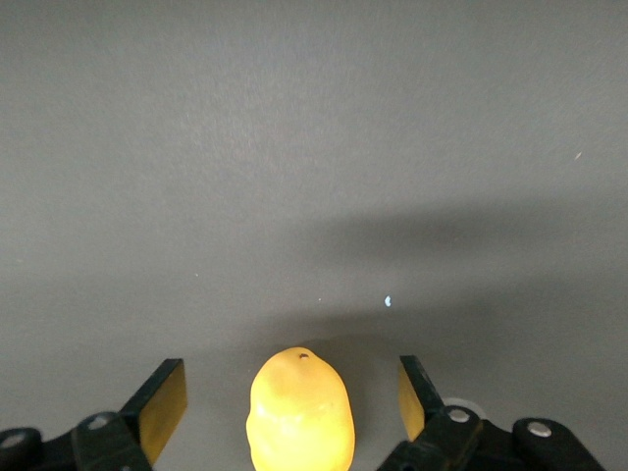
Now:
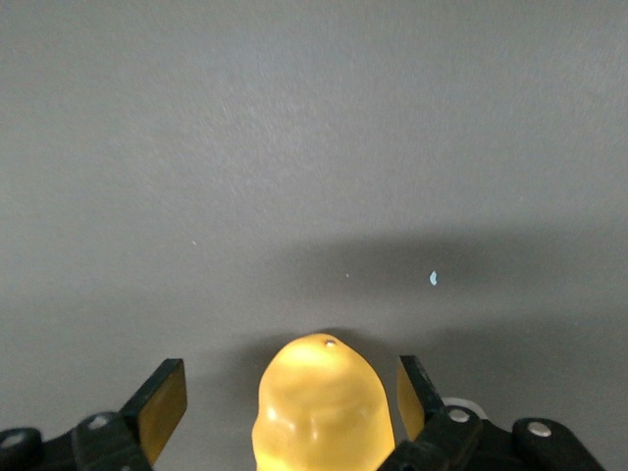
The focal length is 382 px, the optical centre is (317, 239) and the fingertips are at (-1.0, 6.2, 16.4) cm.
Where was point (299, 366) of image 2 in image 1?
[280, 376]
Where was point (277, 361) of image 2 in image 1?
[263, 371]
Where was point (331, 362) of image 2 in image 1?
[305, 373]
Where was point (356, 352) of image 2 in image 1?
[327, 363]
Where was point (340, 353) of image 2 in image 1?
[313, 365]
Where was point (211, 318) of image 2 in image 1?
[210, 309]
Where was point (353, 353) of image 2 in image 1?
[324, 364]
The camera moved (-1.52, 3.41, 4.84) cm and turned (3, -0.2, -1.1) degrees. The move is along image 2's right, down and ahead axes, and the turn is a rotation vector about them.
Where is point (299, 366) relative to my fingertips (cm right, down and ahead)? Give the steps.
Same point in image 1: (280, 376)
Lens distortion: small
Without the rotation = (280, 376) rotated by (-3, 0.2, 1.1) degrees = (278, 398)
Disparity in y = 398 - 366 = 32 px
Pixels from centre = 398 - 239 = 159 px
Depth = (focal length × move down - pixels from centre × move ahead) / disparity = (382 × 3.41 - 159 × 4.84) / 32 = (1302.62 - 769.56) / 32 = 533.06 / 32 = 16.7 cm
Right of the camera = (x - centre x) × depth / focal length = (299 - 317) × 16.7 / 382 = -0.8 cm
Down from the camera = (y - centre y) × depth / focal length = (366 - 239) × 16.7 / 382 = 5.6 cm
From the fingertips = (right, down, depth) - fingertips = (-0.8, 5.6, 16.7) - (-1.0, 6.2, 16.4) = (0.2, -0.6, 0.3) cm
Is that point where the fingertips would close? yes
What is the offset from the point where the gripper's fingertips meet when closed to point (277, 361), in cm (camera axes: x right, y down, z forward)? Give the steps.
Same point in image 1: (263, 371)
Lens distortion: small
Without the rotation = (263, 371) rotated by (-3, 0.2, 1.1) degrees = (261, 393)
Disparity in y = 393 - 361 = 32 px
Pixels from centre = 393 - 239 = 154 px
Depth = (focal length × move down - pixels from centre × move ahead) / disparity = (382 × 3.41 - 154 × 4.84) / 32 = (1302.62 - 745.36) / 32 = 557.26 / 32 = 17.4 cm
Right of the camera = (x - centre x) × depth / focal length = (277 - 317) × 17.4 / 382 = -1.8 cm
Down from the camera = (y - centre y) × depth / focal length = (361 - 239) × 17.4 / 382 = 5.6 cm
From the fingertips = (right, down, depth) - fingertips = (-1.8, 5.6, 17.4) - (-1.0, 6.2, 16.4) = (-0.8, -0.6, 1.0) cm
Is that point where the fingertips would close? maybe
